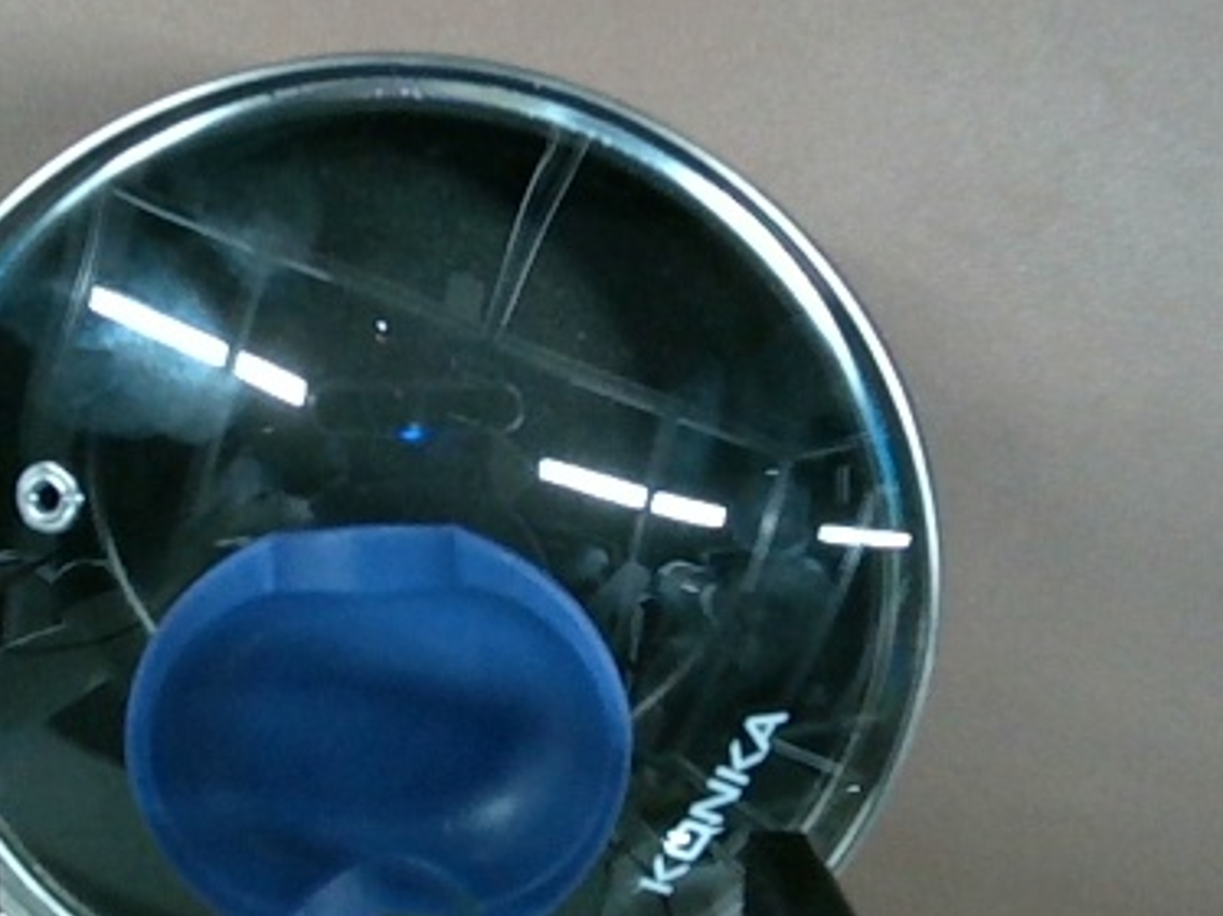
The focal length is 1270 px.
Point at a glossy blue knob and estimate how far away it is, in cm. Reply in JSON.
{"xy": [374, 734], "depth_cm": 16.1}
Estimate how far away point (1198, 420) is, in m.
0.28
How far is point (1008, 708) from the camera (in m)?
0.29
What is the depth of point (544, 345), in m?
0.19
